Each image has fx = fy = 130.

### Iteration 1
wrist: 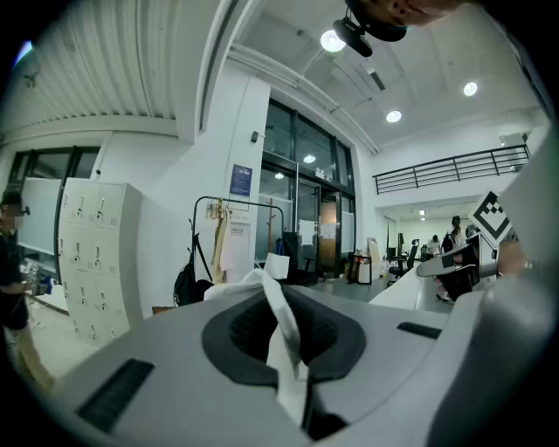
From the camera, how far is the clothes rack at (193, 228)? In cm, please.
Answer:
120 cm
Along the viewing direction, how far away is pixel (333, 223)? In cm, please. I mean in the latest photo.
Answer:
356 cm

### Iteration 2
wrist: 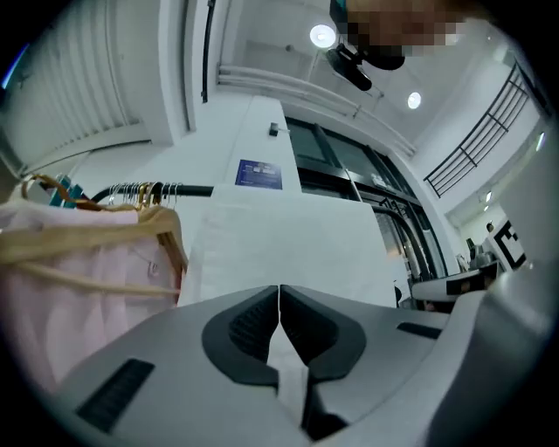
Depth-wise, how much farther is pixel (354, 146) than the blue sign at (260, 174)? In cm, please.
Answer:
225 cm
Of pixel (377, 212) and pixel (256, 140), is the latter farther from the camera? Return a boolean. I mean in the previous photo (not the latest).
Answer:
false
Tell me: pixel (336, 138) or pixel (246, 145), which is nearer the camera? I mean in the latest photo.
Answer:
pixel (246, 145)
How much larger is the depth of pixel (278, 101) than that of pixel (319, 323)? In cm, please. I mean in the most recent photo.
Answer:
202 cm
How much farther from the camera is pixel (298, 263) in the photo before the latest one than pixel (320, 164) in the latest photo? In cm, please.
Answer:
123 cm
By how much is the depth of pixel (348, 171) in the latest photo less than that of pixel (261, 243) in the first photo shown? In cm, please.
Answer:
68 cm
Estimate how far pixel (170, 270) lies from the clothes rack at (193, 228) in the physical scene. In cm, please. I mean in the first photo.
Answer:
73 cm
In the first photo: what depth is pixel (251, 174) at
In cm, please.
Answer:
196 cm
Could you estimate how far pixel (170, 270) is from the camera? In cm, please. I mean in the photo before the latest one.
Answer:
132 cm
